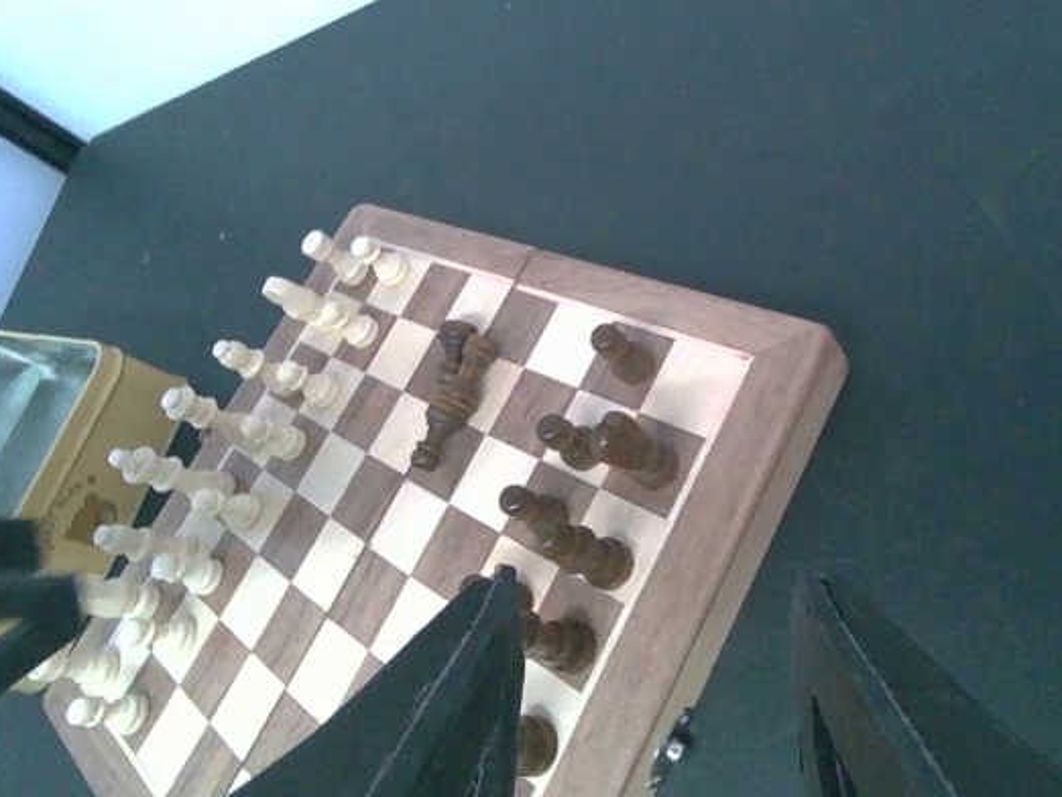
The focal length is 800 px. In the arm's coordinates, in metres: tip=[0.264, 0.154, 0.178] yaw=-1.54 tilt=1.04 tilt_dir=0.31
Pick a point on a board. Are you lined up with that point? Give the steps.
Board: pixel (363, 543)
Spot straight below the gripper: (910, 728)
Offset right in the picture ≈ -0.199 m
Offset up in the picture ≈ 0.072 m
Picture right, in the arm's axes = (cos(yaw), sin(yaw)) = (cos(-1.54), sin(-1.54)) = (0.031, -1.000)
Picture up, in the arm's axes = (-sin(yaw), cos(yaw)) = (1.000, 0.031)
Move = offset right * picture right + offset up * picture up = -0.199 * (0.031, -1.000) + 0.072 * (1.000, 0.031) = (0.066, 0.201) m
Goal = tip + move = (0.264, 0.154) + (0.066, 0.201) = (0.330, 0.355) m
Distance to move = sqrt(0.066^2 + 0.201^2) = 0.212 m
Lined up (within 0.02 m)? 0.212 >= 0.02, so no
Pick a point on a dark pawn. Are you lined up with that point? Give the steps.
Dark pawn: pixel (570, 442)
Spot straight below the gripper: (910, 728)
Offset right in the picture ≈ -0.092 m
Offset up in the picture ≈ 0.091 m
Picture right, in the arm's axes = (cos(yaw), sin(yaw)) = (cos(-1.54), sin(-1.54)) = (0.031, -1.000)
Picture up, in the arm's axes = (-sin(yaw), cos(yaw)) = (1.000, 0.031)
Move = offset right * picture right + offset up * picture up = -0.092 * (0.031, -1.000) + 0.091 * (1.000, 0.031) = (0.088, 0.095) m
Goal = tip + move = (0.264, 0.154) + (0.088, 0.095) = (0.352, 0.249) m
Distance to move = sqrt(0.088^2 + 0.095^2) = 0.129 m
Lined up (within 0.02 m)? 0.129 >= 0.02, so no
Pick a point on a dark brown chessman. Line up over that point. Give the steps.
Dark brown chessman: pixel (629, 360)
Spot straight below the gripper: (910, 728)
Offset right in the picture ≈ -0.071 m
Offset up in the picture ≈ 0.119 m
Picture right, in the arm's axes = (cos(yaw), sin(yaw)) = (cos(-1.54), sin(-1.54)) = (0.031, -1.000)
Picture up, in the arm's axes = (-sin(yaw), cos(yaw)) = (1.000, 0.031)
Move = offset right * picture right + offset up * picture up = -0.071 * (0.031, -1.000) + 0.119 * (1.000, 0.031) = (0.117, 0.075) m
Goal = tip + move = (0.264, 0.154) + (0.117, 0.075) = (0.381, 0.229) m
Distance to move = sqrt(0.117^2 + 0.075^2) = 0.139 m
Lined up before the move (within 0.02 m)? 0.139 >= 0.02, so no
